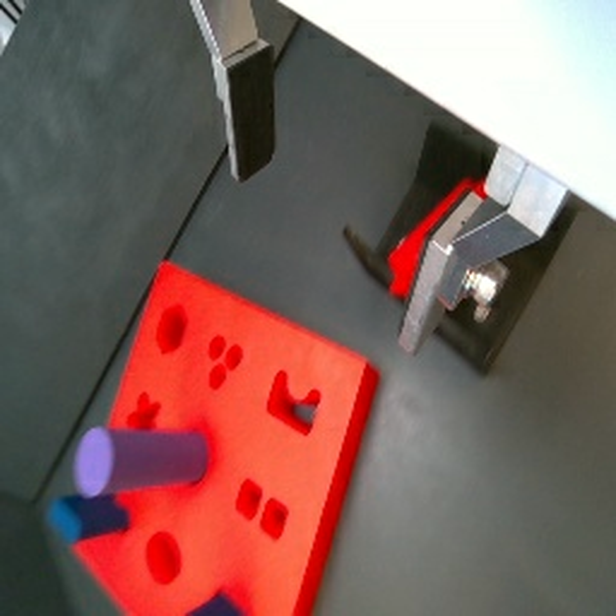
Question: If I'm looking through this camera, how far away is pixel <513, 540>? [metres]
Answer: 0.267

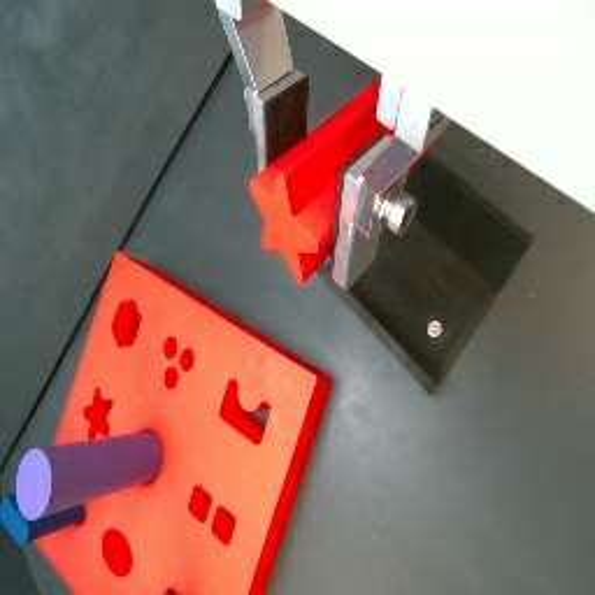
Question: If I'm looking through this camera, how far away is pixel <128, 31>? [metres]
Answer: 0.363

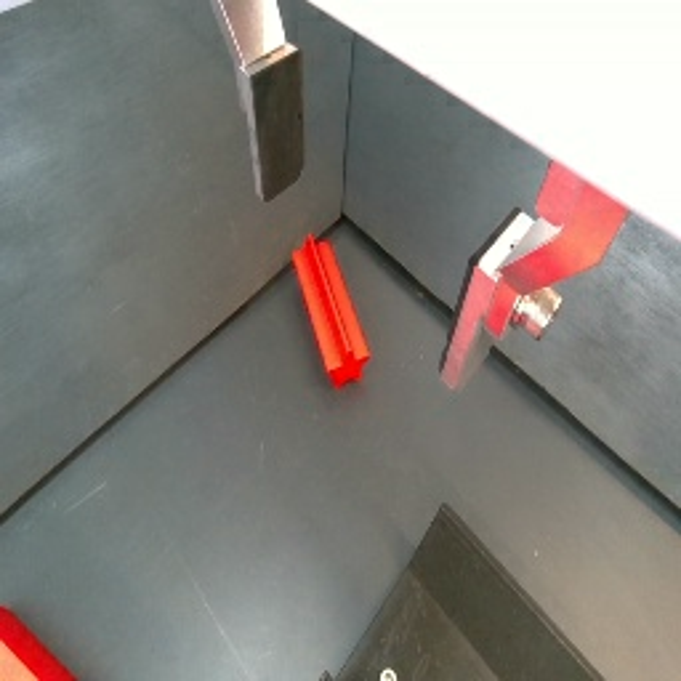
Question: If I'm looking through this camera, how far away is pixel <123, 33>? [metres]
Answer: 0.303

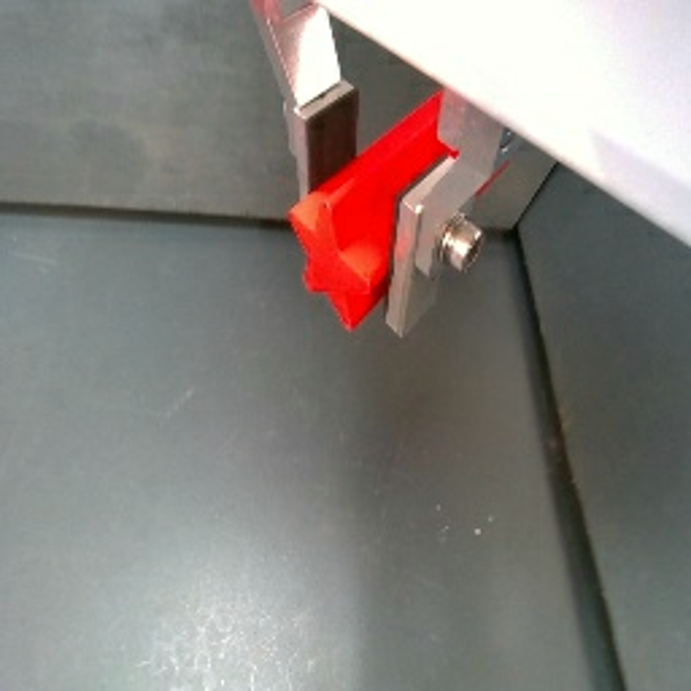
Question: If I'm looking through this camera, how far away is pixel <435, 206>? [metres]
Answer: 0.109

